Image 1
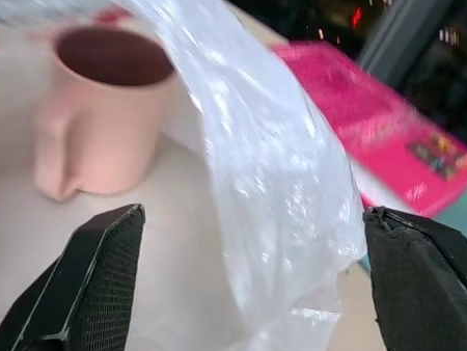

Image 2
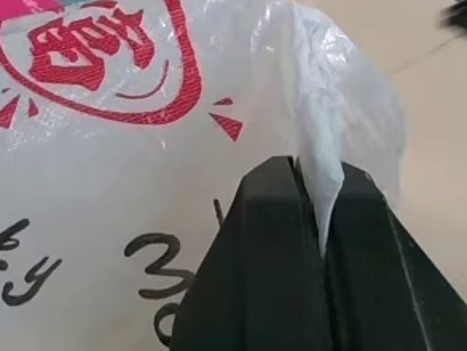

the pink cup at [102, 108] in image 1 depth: 223 millimetres.
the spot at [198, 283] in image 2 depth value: 68 millimetres.
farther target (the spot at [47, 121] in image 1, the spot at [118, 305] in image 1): The spot at [47, 121] in image 1.
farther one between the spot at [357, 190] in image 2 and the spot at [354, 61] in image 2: The spot at [354, 61] in image 2.
